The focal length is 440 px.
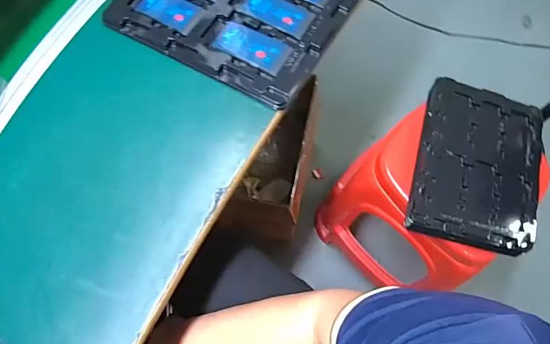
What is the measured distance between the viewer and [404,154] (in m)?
0.73

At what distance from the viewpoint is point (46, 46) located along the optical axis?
500 millimetres

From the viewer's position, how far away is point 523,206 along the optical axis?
642 millimetres

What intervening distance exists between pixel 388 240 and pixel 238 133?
74.6 centimetres

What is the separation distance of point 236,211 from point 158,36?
21.92 inches

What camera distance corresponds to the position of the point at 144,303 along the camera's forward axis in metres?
0.41

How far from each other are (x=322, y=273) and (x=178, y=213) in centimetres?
73.8

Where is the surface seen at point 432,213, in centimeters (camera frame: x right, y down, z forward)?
(24.3, 6.5, 64.7)

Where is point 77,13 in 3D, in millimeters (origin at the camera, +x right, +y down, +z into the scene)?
(-267, -206, 510)

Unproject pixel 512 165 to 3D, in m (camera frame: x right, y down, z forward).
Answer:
(0.404, -0.013, 0.669)

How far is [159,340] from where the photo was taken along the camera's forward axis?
571 millimetres

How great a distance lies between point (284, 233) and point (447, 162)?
487 mm

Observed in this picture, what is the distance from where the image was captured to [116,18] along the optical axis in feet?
1.63

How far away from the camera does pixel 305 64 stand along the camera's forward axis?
0.49 metres

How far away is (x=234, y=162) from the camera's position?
1.494 feet

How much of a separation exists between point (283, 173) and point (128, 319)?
0.63m

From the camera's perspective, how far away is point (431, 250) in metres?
0.74
